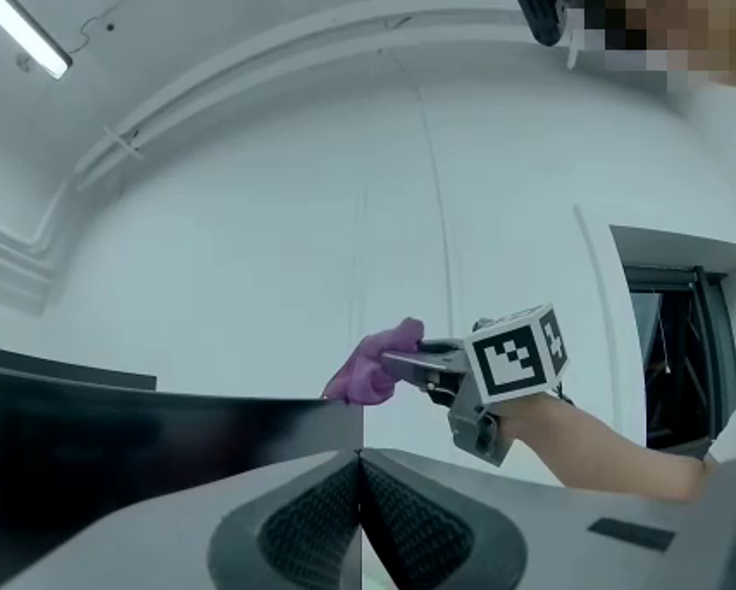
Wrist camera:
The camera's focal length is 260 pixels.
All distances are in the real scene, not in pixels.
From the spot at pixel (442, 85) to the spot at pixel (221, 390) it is 192.7 cm.
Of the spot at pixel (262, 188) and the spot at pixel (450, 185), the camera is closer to the spot at pixel (450, 185).
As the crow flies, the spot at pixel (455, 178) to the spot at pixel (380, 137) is 46.4 cm.
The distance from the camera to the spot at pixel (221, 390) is 92.5 cm.
